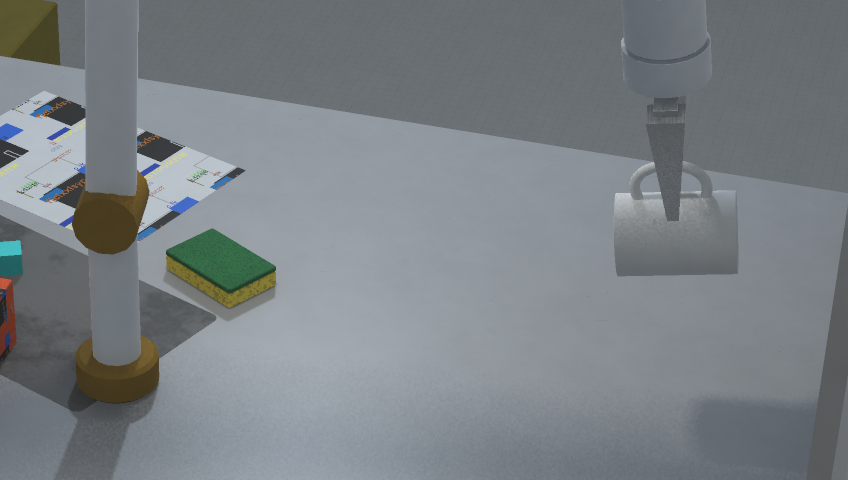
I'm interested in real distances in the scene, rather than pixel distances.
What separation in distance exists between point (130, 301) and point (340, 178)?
46.2cm

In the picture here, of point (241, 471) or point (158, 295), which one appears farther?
point (158, 295)

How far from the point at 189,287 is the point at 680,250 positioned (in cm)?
56.7

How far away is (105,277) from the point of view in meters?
2.26

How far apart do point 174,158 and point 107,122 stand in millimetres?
542

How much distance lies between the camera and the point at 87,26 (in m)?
2.13

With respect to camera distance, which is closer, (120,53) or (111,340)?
(120,53)

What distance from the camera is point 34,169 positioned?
8.793 ft

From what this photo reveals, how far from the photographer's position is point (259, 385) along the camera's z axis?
2.35 metres

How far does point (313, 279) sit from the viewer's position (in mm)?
2515

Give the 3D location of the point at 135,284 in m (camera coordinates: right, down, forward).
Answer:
(-0.272, 0.042, 2.280)

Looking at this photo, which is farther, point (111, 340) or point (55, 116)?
point (55, 116)

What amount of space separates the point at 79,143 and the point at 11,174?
0.10m

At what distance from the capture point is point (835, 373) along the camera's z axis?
191.0 centimetres

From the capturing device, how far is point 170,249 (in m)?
2.51

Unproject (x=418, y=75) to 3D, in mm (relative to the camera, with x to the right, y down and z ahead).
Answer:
(-11, -329, 4849)

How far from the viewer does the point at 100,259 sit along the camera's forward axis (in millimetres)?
2251
